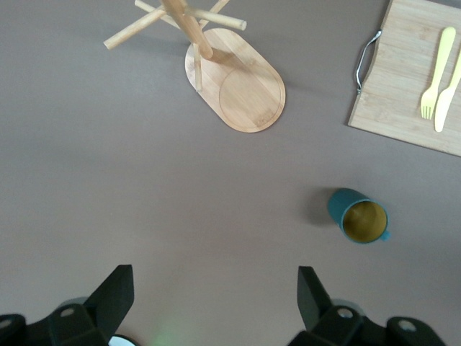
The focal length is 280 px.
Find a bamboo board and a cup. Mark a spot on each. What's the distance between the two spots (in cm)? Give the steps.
Bamboo board: pixel (243, 89), depth ≈ 54.0 cm
Cup: pixel (362, 219), depth ≈ 54.5 cm
Gap in the image plane ≈ 34.4 cm
Depth gap = 54.5 − 54.0 = 0.5 cm
Total distance = √(gap in the image plane² + depth gap²) = √(34.4² + 0.5²) = 34.4 cm
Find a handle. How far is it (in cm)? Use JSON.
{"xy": [449, 32], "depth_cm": 49.0}
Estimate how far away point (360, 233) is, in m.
0.52
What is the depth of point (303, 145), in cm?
56.3
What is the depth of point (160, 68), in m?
0.55
